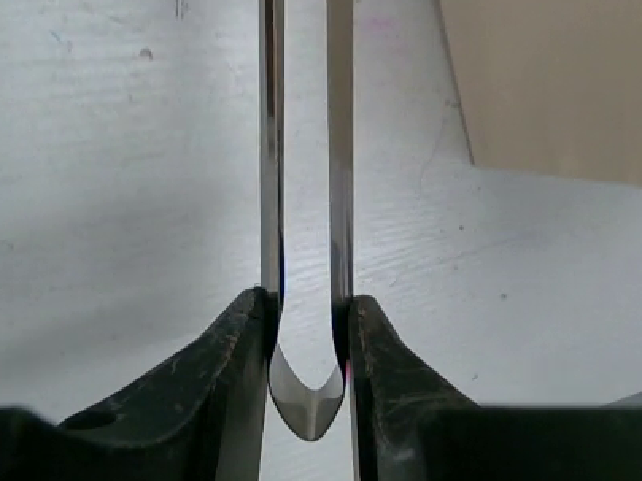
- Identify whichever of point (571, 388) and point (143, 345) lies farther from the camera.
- Point (571, 388)
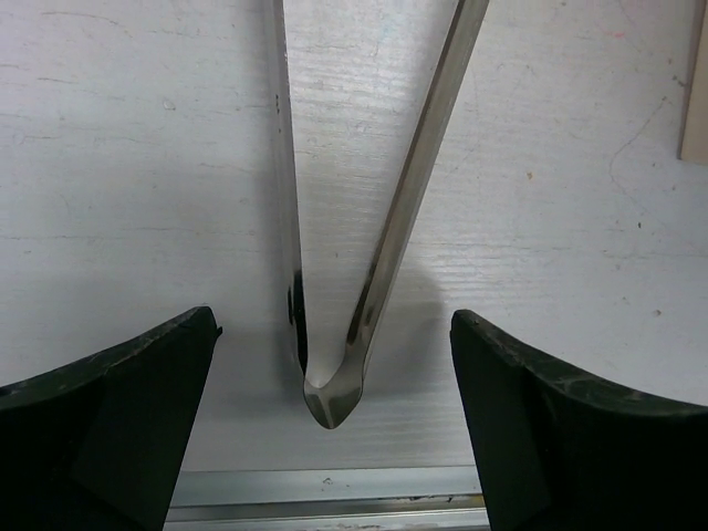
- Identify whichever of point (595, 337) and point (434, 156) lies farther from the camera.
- Point (595, 337)
